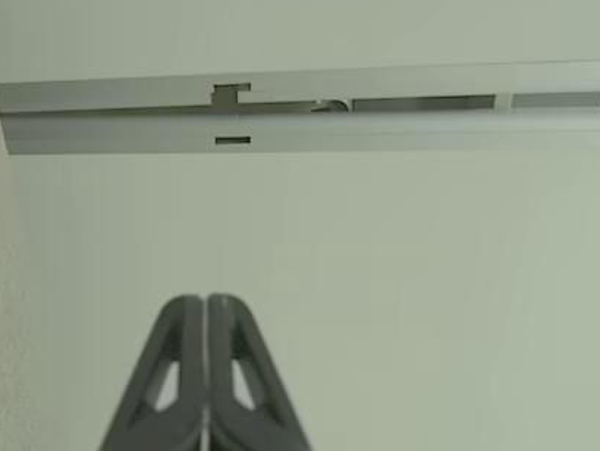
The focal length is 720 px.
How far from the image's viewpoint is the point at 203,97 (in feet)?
2.274

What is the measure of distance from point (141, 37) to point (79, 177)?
160mm

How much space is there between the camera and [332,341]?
848 mm

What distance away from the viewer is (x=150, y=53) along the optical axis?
2.178 feet

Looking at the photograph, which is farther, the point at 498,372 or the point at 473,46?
the point at 498,372

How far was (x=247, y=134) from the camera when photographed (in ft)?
2.345

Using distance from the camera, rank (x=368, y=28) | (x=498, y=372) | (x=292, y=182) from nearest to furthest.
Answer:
1. (x=368, y=28)
2. (x=292, y=182)
3. (x=498, y=372)

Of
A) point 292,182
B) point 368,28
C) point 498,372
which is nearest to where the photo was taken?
point 368,28

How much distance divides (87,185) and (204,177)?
12.3cm

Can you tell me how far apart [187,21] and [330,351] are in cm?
41.5

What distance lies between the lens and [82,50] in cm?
65.6

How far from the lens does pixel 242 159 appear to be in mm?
728

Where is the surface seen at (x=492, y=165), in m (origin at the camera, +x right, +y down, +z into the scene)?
(0.188, -0.059, 0.758)

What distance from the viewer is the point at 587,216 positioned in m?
0.798

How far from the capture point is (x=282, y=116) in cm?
71.3

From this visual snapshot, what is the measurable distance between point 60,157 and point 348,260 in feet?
1.070

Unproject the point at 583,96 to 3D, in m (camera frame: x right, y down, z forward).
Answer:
(0.271, -0.124, 0.754)

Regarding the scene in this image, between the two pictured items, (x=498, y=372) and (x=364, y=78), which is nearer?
(x=364, y=78)

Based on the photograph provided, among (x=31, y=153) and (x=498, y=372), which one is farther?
(x=498, y=372)

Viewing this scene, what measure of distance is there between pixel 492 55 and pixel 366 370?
38.5 centimetres

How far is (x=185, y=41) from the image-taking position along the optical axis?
2.171 feet

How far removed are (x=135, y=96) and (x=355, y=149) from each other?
0.223 meters

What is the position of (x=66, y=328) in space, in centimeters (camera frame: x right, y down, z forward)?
(-27.3, 12.0, 80.5)
